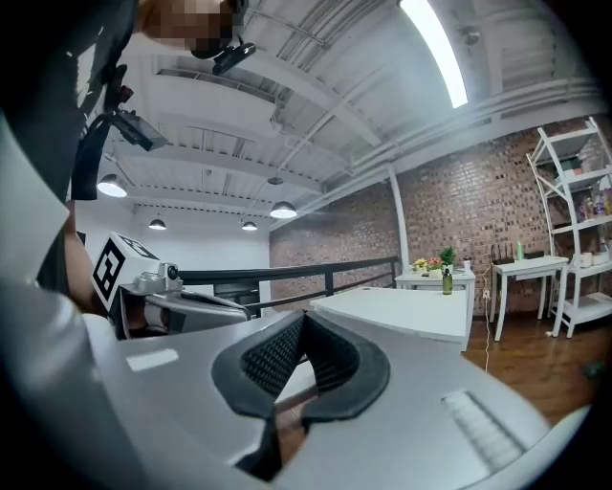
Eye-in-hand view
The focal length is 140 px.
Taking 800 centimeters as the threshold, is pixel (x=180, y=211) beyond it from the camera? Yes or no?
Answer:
No.
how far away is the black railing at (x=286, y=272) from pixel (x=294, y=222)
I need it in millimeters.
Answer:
3831 millimeters.
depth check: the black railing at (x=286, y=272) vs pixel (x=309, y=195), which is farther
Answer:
Pixel (x=309, y=195).
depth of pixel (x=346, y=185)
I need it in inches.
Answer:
106.9 inches.
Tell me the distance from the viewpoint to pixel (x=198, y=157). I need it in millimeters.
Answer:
1859 millimeters.
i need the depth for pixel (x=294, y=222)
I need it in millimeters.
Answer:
4663 millimeters.
